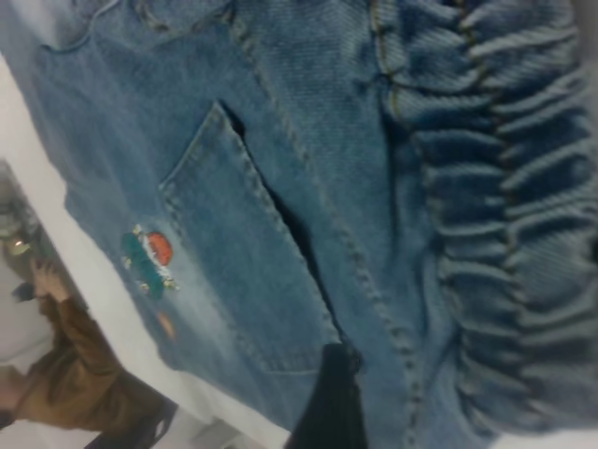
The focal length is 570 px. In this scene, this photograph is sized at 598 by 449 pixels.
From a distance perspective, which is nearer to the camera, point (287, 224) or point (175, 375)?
point (287, 224)

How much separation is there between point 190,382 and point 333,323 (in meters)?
0.332

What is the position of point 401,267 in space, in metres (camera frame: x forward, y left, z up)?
(0.170, -0.032, -0.012)

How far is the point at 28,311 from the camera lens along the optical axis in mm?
3327

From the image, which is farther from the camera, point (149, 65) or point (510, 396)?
point (149, 65)

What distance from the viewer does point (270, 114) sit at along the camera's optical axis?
199 mm

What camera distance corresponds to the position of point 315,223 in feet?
0.684

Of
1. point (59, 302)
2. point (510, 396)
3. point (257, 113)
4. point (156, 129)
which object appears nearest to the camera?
point (510, 396)

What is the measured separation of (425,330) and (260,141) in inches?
3.70

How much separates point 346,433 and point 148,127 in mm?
235

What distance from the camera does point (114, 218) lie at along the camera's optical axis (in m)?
0.447

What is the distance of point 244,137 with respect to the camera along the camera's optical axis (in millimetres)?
225

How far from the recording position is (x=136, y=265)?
46.5 cm

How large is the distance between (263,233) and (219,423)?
31.7 cm

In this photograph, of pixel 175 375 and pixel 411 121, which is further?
pixel 175 375

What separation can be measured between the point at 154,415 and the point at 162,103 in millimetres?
2250

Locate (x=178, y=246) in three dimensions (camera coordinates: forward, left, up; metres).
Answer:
(0.351, 0.071, -0.011)

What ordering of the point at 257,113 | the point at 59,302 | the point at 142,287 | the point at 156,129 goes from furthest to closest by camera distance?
the point at 59,302, the point at 142,287, the point at 156,129, the point at 257,113

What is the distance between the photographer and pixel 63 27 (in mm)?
313

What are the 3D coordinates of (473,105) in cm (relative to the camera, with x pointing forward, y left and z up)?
(12.3, -3.9, 2.7)

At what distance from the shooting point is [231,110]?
223 millimetres

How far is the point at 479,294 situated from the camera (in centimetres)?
13.7

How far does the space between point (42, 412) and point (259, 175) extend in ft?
7.537
